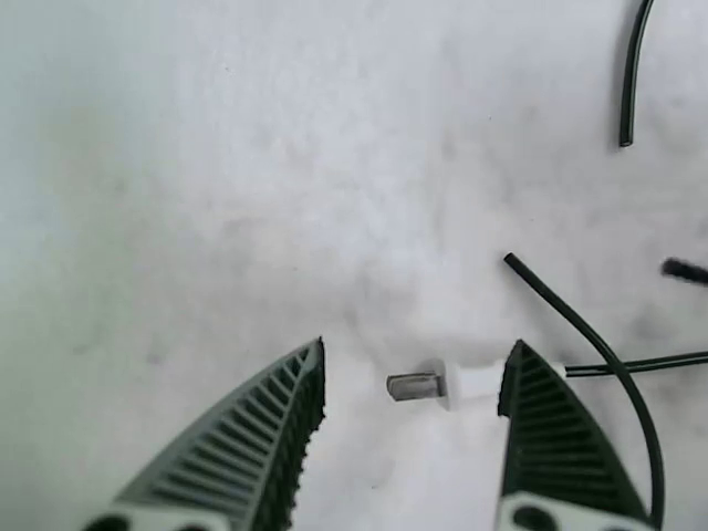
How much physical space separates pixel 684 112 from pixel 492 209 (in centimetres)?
6.8

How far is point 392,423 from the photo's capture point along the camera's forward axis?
6.32 inches

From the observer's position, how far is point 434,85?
0.168 metres

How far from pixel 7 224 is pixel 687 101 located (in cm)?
23.5

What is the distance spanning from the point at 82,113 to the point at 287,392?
0.452 feet

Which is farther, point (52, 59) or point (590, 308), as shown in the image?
point (52, 59)

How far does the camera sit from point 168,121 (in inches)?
6.93

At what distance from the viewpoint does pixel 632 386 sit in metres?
0.150

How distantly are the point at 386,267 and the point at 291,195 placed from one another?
41mm

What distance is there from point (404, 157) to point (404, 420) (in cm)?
8.6

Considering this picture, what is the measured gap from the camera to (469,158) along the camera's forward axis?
165 millimetres

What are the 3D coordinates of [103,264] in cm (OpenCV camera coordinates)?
(-8.7, -0.1, 17.4)

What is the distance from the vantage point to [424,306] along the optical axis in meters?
0.162

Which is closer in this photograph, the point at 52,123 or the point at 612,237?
the point at 612,237

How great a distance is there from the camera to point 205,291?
0.170 metres

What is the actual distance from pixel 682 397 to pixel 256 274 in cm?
13.9

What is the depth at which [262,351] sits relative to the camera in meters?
0.166

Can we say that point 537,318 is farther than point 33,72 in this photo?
No

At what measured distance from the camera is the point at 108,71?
0.180 metres

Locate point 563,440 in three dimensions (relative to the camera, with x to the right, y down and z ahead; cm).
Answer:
(3.7, 3.1, 9.0)

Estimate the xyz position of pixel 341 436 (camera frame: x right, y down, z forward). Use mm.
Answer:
(-4, 55, 162)
